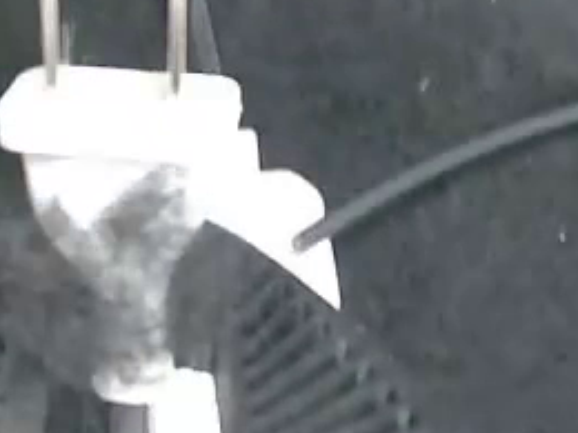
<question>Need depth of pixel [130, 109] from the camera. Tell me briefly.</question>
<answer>In camera coordinates, pixel [130, 109] has a depth of 0.110 meters.</answer>
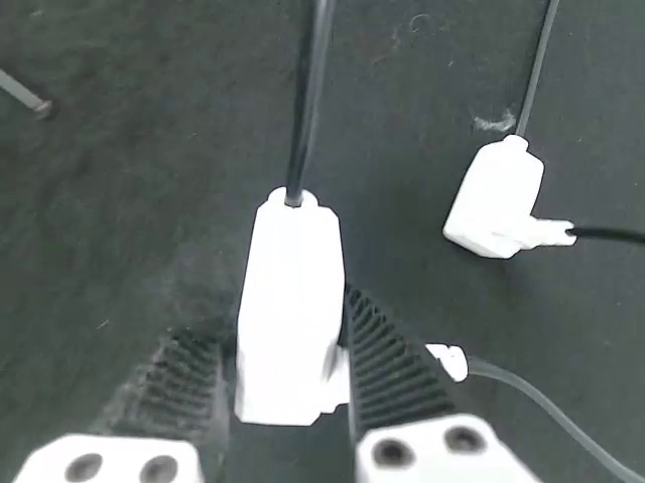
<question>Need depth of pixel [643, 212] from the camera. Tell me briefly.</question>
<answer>In camera coordinates, pixel [643, 212] has a depth of 0.257 meters.</answer>
